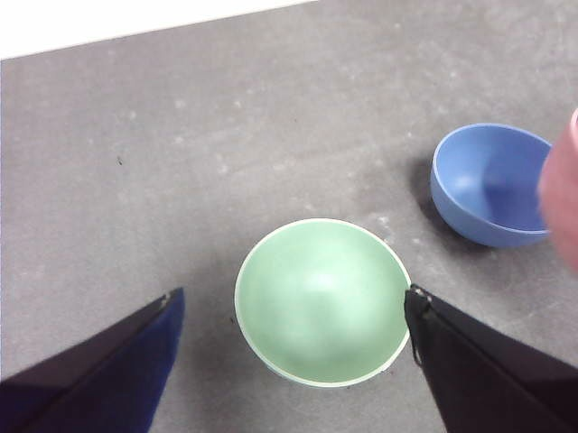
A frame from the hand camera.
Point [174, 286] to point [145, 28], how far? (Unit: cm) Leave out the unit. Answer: 50.3
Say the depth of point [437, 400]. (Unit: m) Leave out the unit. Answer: 0.113
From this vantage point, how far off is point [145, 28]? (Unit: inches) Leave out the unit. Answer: 27.9
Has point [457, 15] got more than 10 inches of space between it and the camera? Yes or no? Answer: yes
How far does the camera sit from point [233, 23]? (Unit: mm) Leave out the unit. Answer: 732
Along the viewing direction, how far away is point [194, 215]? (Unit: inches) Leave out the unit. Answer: 19.1
